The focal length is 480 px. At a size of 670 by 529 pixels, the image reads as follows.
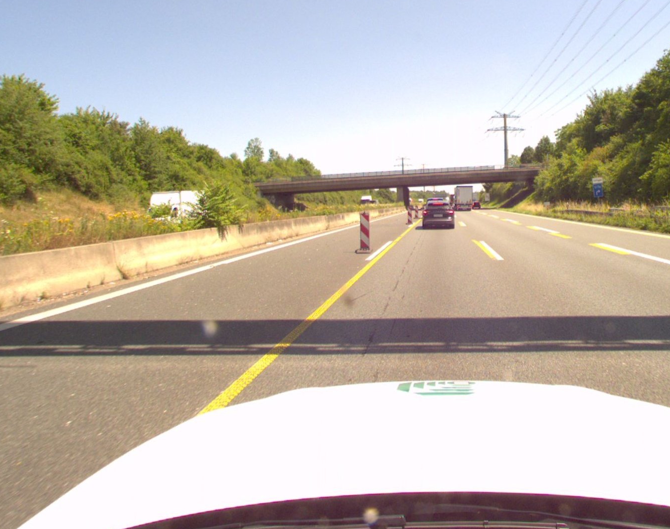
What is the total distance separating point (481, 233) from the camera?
71.6ft

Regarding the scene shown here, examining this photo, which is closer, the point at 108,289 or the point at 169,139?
the point at 108,289

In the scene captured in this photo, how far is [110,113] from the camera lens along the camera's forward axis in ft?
205

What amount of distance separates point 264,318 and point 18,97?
175 feet

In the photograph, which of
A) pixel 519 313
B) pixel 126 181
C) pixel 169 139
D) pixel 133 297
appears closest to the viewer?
pixel 519 313

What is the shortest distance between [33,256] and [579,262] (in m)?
10.9

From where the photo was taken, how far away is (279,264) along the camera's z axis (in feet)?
41.6

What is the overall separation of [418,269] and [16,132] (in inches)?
1746

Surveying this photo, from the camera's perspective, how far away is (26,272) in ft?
29.4

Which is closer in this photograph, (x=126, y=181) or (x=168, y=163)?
(x=126, y=181)

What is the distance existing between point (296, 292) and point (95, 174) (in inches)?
1934

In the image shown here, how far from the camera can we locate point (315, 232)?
83.9 ft

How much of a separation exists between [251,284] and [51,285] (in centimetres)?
316

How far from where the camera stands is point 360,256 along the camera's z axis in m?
14.1

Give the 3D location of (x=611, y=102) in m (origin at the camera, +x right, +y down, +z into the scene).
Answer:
(32.75, -18.70, 50.37)

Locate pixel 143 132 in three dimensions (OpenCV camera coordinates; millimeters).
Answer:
(-21259, -15404, 59765)

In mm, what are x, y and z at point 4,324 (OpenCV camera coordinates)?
(-4118, 687, 7390)

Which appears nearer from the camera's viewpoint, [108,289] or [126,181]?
[108,289]

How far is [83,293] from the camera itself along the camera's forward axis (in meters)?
9.66

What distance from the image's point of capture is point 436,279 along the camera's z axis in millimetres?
9309

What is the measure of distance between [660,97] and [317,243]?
37990 mm

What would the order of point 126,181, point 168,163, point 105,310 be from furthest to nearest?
1. point 168,163
2. point 126,181
3. point 105,310

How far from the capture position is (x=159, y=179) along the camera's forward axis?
194ft
